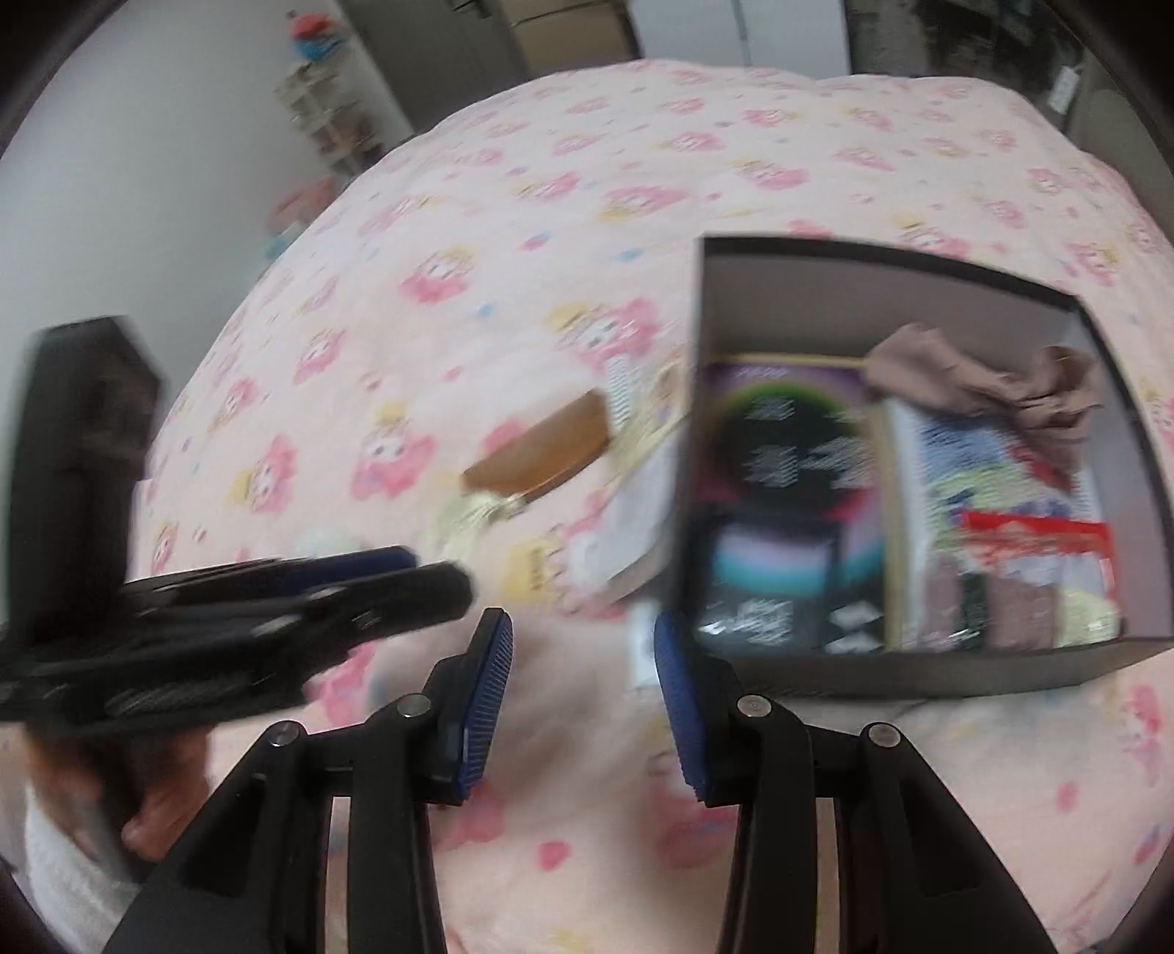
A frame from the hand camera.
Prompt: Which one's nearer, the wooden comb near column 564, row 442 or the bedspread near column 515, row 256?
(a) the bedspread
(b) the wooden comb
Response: b

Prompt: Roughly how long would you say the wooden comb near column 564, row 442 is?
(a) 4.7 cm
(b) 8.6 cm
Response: b

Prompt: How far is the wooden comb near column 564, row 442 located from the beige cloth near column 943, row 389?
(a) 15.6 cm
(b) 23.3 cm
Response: b

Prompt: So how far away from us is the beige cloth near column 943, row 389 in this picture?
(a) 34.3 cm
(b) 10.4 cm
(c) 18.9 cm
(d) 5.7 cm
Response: c

